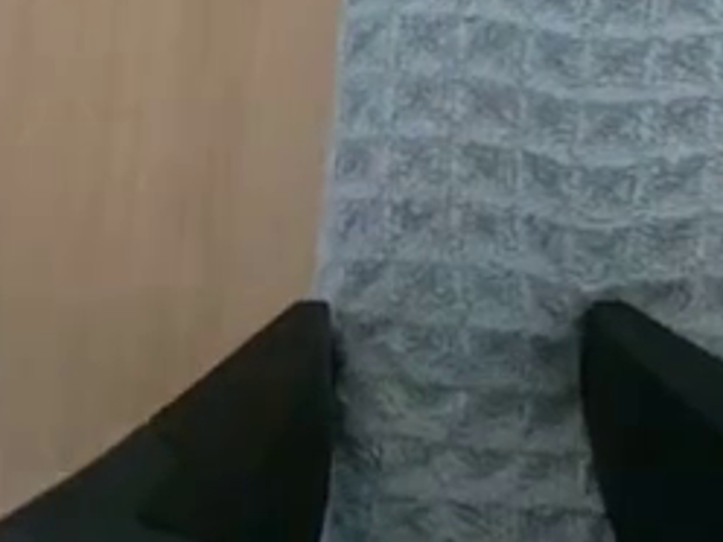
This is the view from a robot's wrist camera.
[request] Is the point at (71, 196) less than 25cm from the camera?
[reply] Yep
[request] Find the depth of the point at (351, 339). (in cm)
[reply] 10.7cm
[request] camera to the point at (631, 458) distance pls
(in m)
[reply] 0.091m
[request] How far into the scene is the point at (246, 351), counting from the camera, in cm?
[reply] 9.1cm
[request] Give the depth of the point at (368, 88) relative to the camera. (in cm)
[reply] 10.7cm
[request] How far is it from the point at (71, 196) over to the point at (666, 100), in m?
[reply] 0.072m
